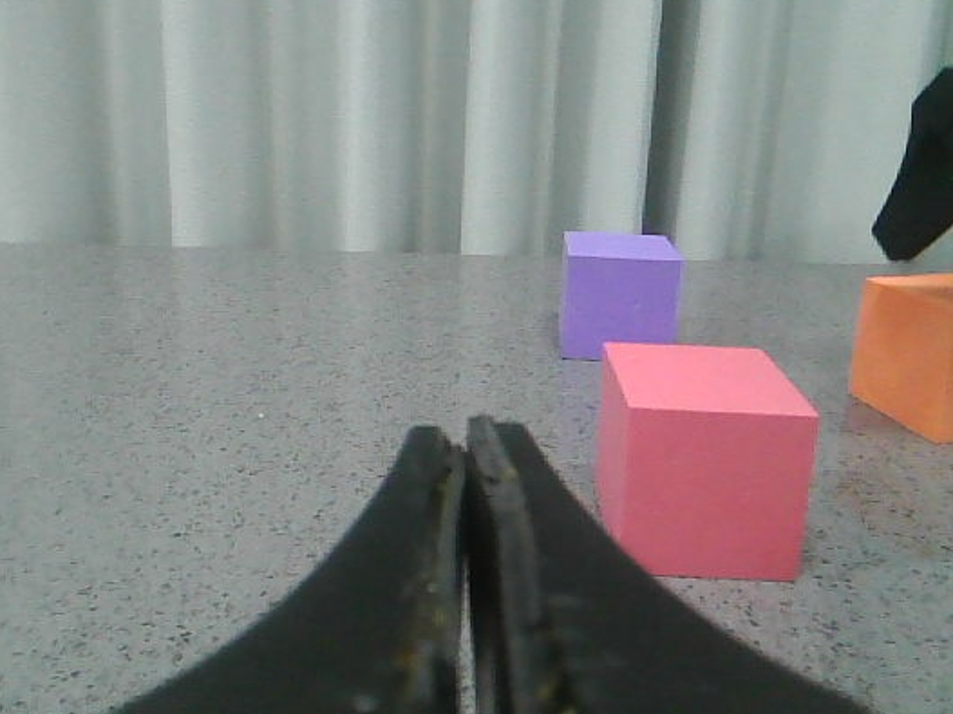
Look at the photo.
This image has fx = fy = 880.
**Question:** width of the red-pink cube located at column 707, row 434? In inches, please.
**Answer:** 2.9

**Question:** Which is the more faraway one, the orange cube located at column 944, row 362 or the red-pink cube located at column 707, row 434?
**Answer:** orange cube

**Question:** Can you measure the orange cube located at column 944, row 362 to the purple cube located at column 624, row 277? In inches, please.
**Answer:** 6.1

